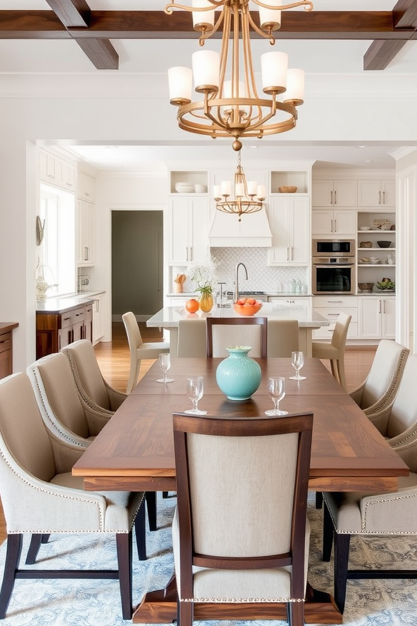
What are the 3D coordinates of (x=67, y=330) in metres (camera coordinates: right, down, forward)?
(-1.34, 0.16, 6.02)

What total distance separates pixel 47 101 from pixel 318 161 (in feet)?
15.0

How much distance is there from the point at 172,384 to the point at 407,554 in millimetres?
1316

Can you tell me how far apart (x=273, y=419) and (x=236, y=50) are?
4.12ft

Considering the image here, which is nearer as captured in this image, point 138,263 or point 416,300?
point 416,300

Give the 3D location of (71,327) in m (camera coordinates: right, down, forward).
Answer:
(-1.35, 0.13, 6.23)

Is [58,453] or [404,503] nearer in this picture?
[404,503]

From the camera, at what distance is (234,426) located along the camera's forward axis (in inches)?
62.5

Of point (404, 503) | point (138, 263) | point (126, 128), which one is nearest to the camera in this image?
point (404, 503)

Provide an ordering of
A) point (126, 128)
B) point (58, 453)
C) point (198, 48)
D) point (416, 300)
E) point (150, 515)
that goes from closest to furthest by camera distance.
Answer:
point (58, 453) → point (150, 515) → point (198, 48) → point (126, 128) → point (416, 300)

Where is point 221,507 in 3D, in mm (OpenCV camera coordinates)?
(35, 525, 1728)

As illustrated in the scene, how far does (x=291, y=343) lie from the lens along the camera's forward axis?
4.43 metres

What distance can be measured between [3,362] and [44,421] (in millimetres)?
2439

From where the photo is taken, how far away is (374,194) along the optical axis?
9.46 m

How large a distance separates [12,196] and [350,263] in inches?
230

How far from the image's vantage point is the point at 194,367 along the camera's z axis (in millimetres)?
3554

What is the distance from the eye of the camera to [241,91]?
4.53 m

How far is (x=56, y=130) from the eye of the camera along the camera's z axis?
512cm

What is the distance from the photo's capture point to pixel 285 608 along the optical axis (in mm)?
2043

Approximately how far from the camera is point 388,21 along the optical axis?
356 cm

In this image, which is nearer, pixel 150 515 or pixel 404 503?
pixel 404 503

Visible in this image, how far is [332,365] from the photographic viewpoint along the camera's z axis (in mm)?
5476

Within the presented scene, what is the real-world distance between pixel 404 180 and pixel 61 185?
436 cm
